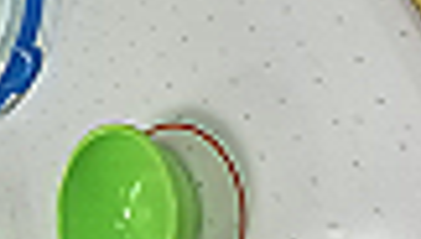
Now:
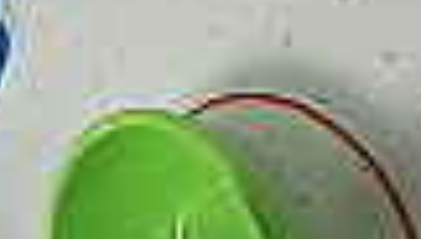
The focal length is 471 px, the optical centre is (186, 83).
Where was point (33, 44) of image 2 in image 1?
[60, 67]
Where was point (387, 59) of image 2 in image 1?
[244, 119]
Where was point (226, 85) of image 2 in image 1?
[171, 118]
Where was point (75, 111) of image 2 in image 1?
[81, 117]
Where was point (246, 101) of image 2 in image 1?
[181, 130]
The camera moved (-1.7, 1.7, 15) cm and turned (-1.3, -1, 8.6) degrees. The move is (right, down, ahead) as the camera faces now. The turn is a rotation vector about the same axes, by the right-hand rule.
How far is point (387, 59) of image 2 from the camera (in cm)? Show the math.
Match in image 1: (244, 119)
Lens distortion: small
Corrected for the turn = (244, 119) rotated by (1.3, 1, -8.6) degrees = (256, 99)
Disparity in x = 256 - 387 = -131 px
Pixels from centre = 256 - 186 = 70 px
Depth = (focal length × move right - pixels from centre × move ahead) / disparity = (471 × (-1.7) - 70 × 15) / (-131) = (-800.7 - 1050) / (-131) = -1850.7 / (-131) = 14.1 cm
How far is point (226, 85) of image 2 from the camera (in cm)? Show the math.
Match in image 1: (171, 118)
Lens distortion: small
Corrected for the turn = (171, 118) rotated by (1.3, 1, -8.6) degrees = (184, 109)
Disparity in x = 184 - 226 = -42 px
Pixels from centre = 184 - 186 = -2 px
Depth = (focal length × move right - pixels from centre × move ahead) / disparity = (471 × (-1.7) - (-2) × 15) / (-42) = (-800.7 - (-30)) / (-42) = -770.7 / (-42) = 18.4 cm
